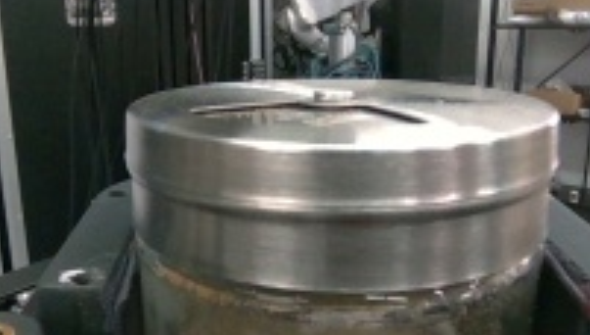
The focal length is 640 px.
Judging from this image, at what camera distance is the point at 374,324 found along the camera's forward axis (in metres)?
0.07

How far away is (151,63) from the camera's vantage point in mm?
1949

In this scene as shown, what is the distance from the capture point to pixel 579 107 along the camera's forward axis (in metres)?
2.58

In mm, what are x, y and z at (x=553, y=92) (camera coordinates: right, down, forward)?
(1054, -305, 2685)

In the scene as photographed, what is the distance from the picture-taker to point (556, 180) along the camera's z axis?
9.721 feet

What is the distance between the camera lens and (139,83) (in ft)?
6.33

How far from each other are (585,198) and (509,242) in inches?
117.00

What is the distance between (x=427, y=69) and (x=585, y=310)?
7.189 ft

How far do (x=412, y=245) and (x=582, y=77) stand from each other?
3.07 m

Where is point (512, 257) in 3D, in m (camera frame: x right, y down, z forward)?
(0.024, 0.010, 0.071)

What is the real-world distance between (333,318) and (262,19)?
2319 millimetres

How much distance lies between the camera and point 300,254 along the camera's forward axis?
2.47 inches

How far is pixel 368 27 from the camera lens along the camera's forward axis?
7.558ft

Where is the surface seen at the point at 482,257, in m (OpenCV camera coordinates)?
(0.019, 0.009, 0.067)

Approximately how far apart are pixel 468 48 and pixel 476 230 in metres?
2.28

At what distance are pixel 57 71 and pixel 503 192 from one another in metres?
1.89

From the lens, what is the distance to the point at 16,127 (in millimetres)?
1728

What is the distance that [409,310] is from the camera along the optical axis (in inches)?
2.57
